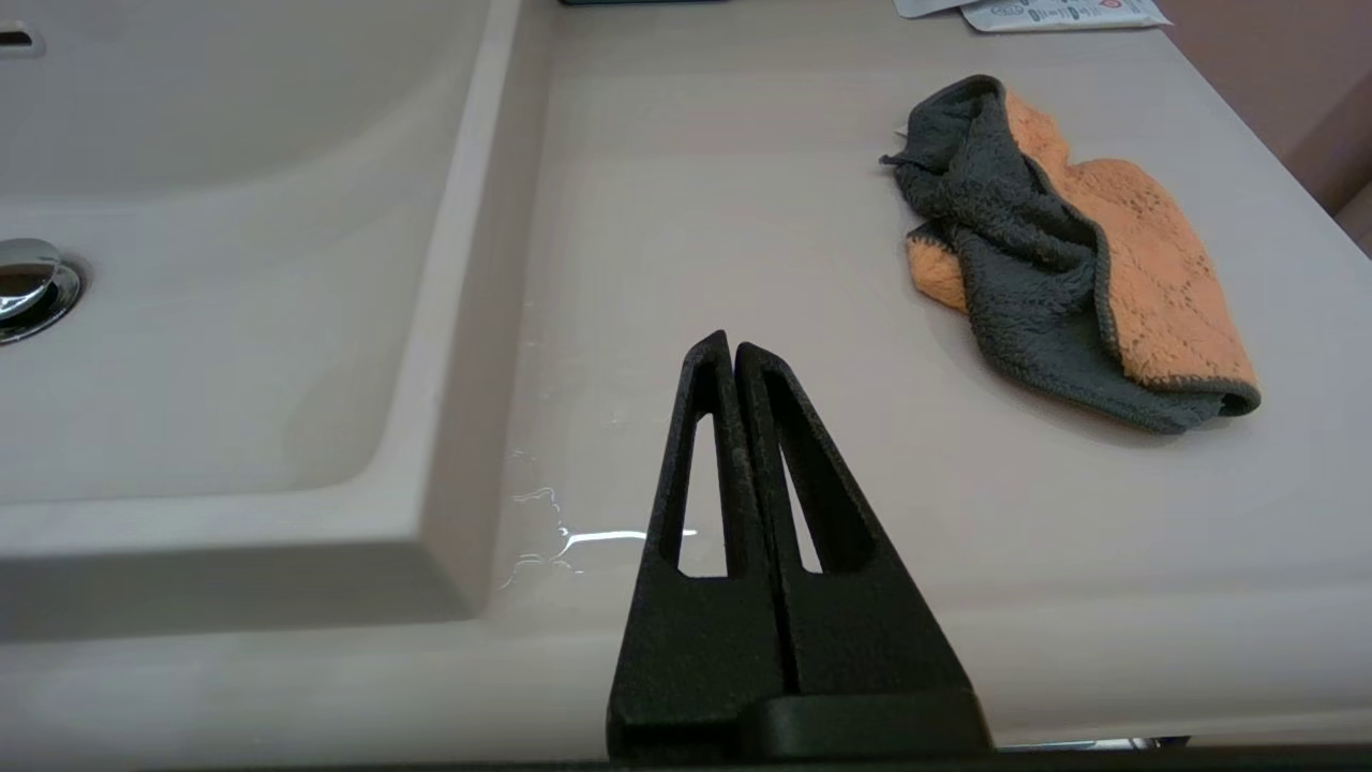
For the towel at (1055, 248) to get to the drain, it must be dragged across the image to the left.
The photo shows the sink basin at (254, 405), relative to the towel at (1055, 248), on the left.
Sliding the towel at (1055, 248) over to the sink basin at (254, 405) would move it in the image in this vertical direction: down.
The drain is the target; the vertical direction the sink basin at (254, 405) needs to travel in the image is up.
